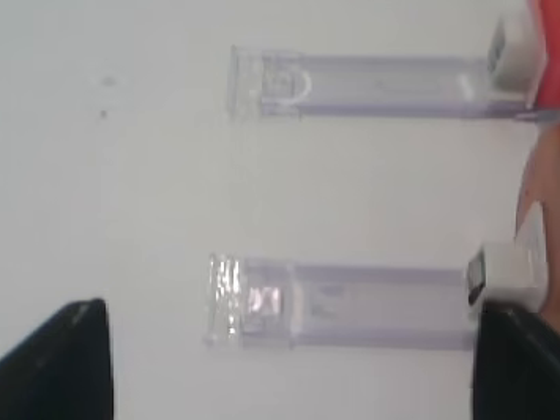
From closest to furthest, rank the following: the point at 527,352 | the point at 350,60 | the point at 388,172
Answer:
the point at 527,352 → the point at 388,172 → the point at 350,60

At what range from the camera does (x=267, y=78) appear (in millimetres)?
388

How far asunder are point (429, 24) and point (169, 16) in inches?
5.46

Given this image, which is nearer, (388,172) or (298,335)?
(298,335)

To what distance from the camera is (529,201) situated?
0.299 metres

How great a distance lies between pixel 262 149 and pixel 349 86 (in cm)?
5.6

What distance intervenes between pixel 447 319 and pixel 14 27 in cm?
26.9

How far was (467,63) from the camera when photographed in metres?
0.386

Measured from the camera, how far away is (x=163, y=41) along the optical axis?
0.401 m

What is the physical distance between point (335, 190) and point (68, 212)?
123 millimetres

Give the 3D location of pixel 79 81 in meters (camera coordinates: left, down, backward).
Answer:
(0.102, -0.066, -0.392)

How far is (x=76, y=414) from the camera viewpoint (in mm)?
104

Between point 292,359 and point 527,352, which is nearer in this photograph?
point 527,352

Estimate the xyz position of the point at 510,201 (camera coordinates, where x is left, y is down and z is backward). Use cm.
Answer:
(-10.5, -0.4, -35.2)

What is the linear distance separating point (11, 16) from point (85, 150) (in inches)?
3.96

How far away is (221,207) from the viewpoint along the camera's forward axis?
355 millimetres

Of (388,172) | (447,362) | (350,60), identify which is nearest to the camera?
(447,362)

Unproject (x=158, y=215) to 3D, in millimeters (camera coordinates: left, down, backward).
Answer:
(56, 2, -355)

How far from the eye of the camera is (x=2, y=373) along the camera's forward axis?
0.310ft

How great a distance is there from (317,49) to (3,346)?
204mm

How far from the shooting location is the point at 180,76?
15.38 inches

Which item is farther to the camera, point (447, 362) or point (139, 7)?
point (139, 7)

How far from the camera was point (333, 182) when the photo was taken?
35.9 centimetres
